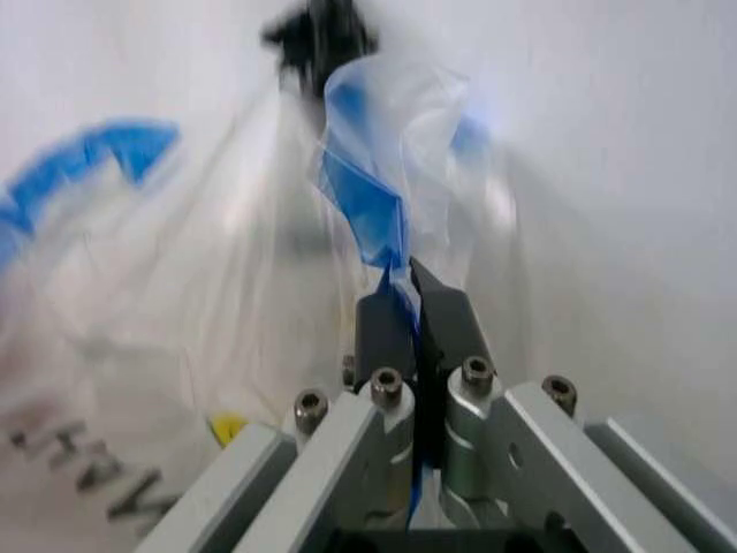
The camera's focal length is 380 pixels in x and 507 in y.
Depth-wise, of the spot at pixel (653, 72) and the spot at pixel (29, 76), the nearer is the spot at pixel (653, 72).
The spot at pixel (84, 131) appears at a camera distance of 518 millimeters.
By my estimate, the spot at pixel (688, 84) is 298 millimeters from the camera.
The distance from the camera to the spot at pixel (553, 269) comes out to 383 millimeters.
